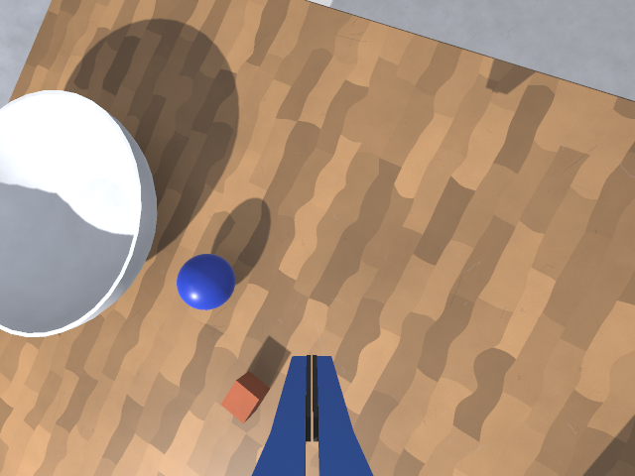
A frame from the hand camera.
Input: nearer the camera? the block at pixel [245, 397] or the bowl at pixel [68, 212]
Use a full sentence.
Output: Of the bowl at pixel [68, 212] and the block at pixel [245, 397], the one nearer the lens is the block.
Input: For the log: distance between the ball at pixel [205, 282] and the bowl at pixel [68, 212] (millimetres)? Use a full sentence.
Output: The direct distance between the ball at pixel [205, 282] and the bowl at pixel [68, 212] works out to 180 mm.
Input: Estimate the distance between the camera and the ball at pixel [205, 282]. Report lengths in millimetres. Use a full sentence.
Output: Judging by eye, the ball at pixel [205, 282] is 244 mm from the camera.
Input: Give me the depth of pixel [199, 61]. Report lengths in millimetres. Use a full sentence.
Output: Pixel [199, 61] has a depth from the camera of 303 mm.
Input: What's the depth of pixel [330, 124] in this frame (millimetres)? Use a full sentence.
Output: In camera coordinates, pixel [330, 124] has a depth of 271 mm.
Input: How far does pixel [217, 55] lie from the point of view of this shot (millimetres)? Use a full sentence.
Output: Measured from the camera, pixel [217, 55] is 299 mm away.
Input: how far is pixel [227, 470] from the block at pixel [245, 397] in real life
Report lengths in millimetres. Use a full sentence.
Output: The vector from the block at pixel [245, 397] to pixel [227, 470] has a length of 75 mm.
Input: How far away from the viewer does pixel [595, 309] sit (millimetres)? Use a full sentence.
Output: In camera coordinates, pixel [595, 309] has a depth of 222 mm.
